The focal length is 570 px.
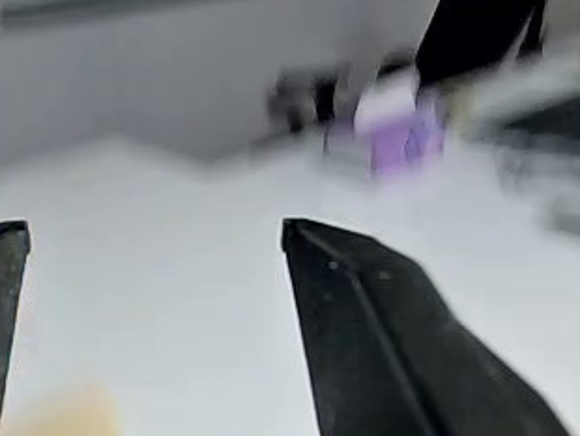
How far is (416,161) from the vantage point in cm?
74.2

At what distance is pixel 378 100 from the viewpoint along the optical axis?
0.744m

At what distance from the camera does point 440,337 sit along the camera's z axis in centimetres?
6.6

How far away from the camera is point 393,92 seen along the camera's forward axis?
0.756 meters

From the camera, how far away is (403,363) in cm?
6.3

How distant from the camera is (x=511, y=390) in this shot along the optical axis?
0.063 meters

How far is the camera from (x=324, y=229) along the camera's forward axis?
92 mm

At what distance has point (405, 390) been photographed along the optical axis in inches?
2.41
